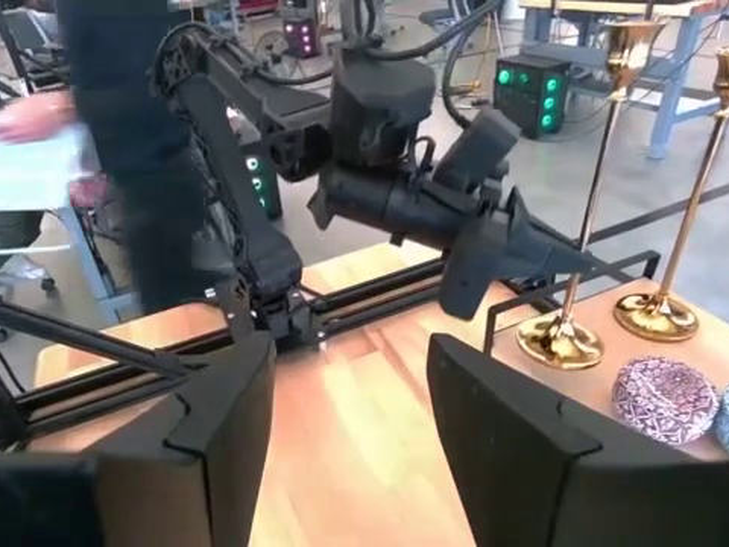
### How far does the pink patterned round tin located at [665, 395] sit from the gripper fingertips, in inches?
13.9 in

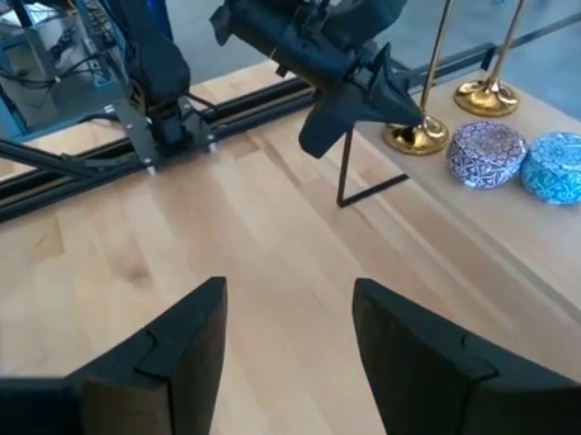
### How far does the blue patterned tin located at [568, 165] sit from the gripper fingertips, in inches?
13.6 in

